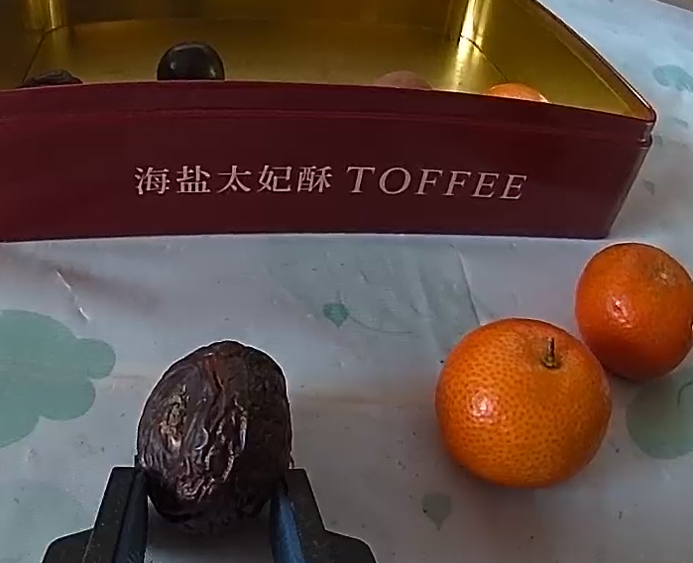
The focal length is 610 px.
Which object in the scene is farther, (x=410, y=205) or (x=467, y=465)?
(x=410, y=205)

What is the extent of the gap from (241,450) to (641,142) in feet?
0.564

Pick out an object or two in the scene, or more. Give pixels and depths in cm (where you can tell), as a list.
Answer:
- dark round fruit (190, 58): 22.2 cm
- open red toffee tin (301, 183): 17.6 cm
- dark wrinkled fruit (211, 423): 10.3 cm
- orange (520, 93)

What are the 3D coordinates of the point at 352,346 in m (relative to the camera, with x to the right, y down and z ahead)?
(0.002, 0.017, 0.161)

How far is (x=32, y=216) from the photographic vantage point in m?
0.163

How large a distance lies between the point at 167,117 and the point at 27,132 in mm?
39

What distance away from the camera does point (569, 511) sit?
0.138m

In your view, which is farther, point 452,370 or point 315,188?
point 315,188

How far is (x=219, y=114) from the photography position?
0.155 meters

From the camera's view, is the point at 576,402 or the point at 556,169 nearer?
the point at 576,402

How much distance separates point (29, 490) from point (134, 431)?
0.028 meters

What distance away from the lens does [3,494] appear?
0.113 meters

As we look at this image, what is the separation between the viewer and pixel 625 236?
223mm

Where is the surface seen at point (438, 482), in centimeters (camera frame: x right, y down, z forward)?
(2.3, 4.6, 13.7)

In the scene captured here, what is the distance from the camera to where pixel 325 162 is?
0.565 feet

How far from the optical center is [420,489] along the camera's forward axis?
13.5cm

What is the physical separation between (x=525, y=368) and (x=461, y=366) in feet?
0.050

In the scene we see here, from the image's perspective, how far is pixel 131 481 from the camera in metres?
0.102
